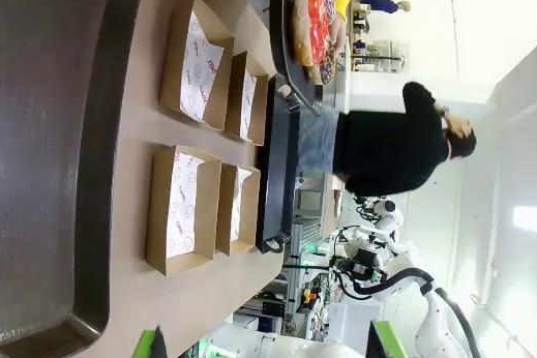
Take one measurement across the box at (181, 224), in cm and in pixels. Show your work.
Real size ≈ 15.7 cm
Edges: (178, 272), (188, 147)
Size in pixels = √((188 - 178)² + (272 - 147)²) = 125 px
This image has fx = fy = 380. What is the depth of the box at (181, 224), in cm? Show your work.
Distance = focal length × real size / size in pixels = 380 × 15.7 / 125 = 47.7 cm
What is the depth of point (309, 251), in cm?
295.6
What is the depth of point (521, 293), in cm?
279.0
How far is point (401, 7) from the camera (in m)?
3.934
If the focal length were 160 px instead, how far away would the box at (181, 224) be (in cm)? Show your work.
Distance = focal length × real size / size in pixels = 160 × 15.7 / 125 = 20.1 cm
